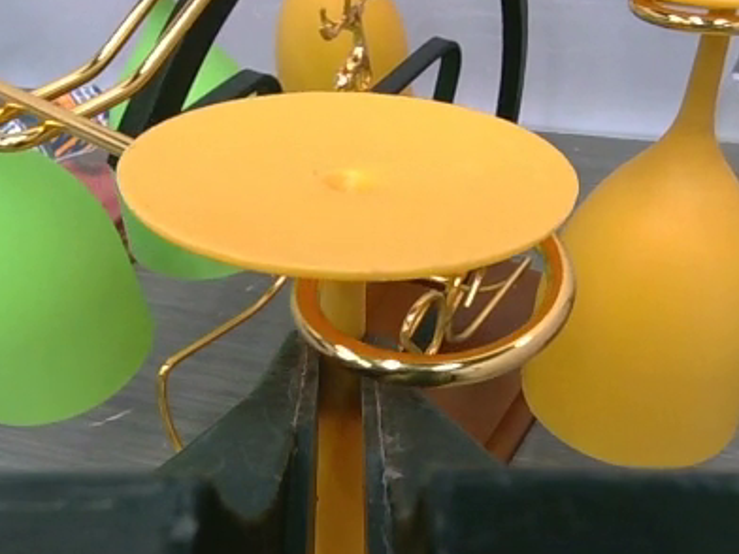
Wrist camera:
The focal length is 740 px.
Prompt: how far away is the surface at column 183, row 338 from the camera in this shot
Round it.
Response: 0.47 m

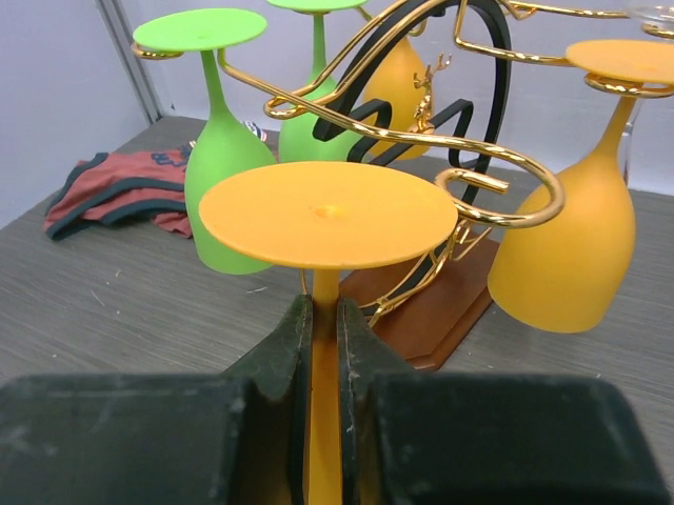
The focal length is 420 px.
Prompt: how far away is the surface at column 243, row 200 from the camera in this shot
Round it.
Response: 0.12 m

